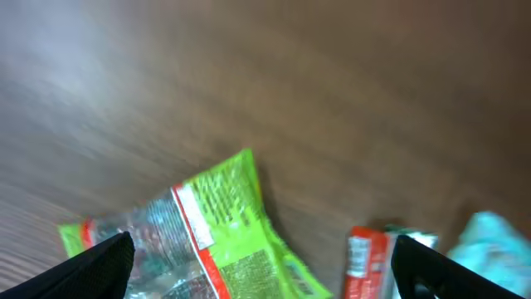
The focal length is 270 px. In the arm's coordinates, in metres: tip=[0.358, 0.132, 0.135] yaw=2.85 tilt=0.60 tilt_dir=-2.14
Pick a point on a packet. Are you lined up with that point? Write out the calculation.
Packet: at (212, 253)
Going straight down, the gripper lands at: (234, 214)
Error right in the picture: about -0.015 m
Error up in the picture: about -0.030 m
Picture right, in the arm's axes = (cos(yaw), sin(yaw)) = (cos(2.85), sin(2.85)) = (-0.958, 0.287)
Picture up, in the arm's axes = (-sin(yaw), cos(yaw)) = (-0.287, -0.958)
Move = error right * picture right + error up * picture up = -0.015 * (-0.958, 0.287) + (-0.030) * (-0.287, -0.958) = (0.023, 0.024) m
New position = tip + move = (0.358, 0.132) + (0.023, 0.024) = (0.381, 0.156) m
Distance to move = sqrt(0.023^2 + 0.024^2) = 0.033 m
Lined up (within 0.02 m)? 0.033 >= 0.02, so no
